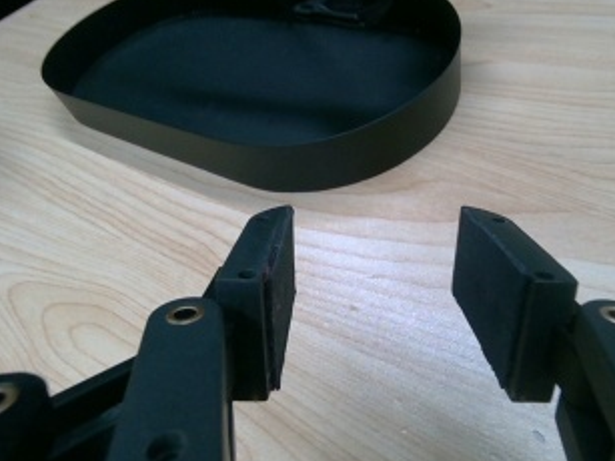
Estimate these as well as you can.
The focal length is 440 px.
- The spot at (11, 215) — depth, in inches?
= 10.2
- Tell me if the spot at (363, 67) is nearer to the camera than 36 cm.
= Yes.
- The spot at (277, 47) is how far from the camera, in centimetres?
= 29.7
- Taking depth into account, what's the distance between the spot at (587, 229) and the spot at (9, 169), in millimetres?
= 327
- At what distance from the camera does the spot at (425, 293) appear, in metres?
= 0.158
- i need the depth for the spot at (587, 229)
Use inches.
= 6.2
